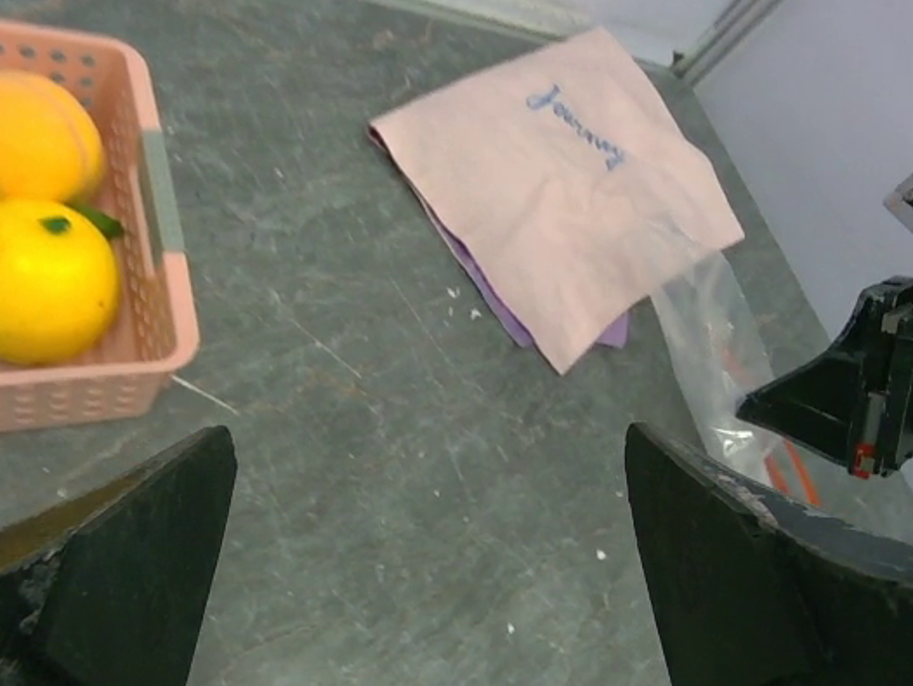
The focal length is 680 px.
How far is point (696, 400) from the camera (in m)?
0.61
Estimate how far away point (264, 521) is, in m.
0.39
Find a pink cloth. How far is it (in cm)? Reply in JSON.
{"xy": [551, 164], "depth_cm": 63.0}
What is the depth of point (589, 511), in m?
0.50
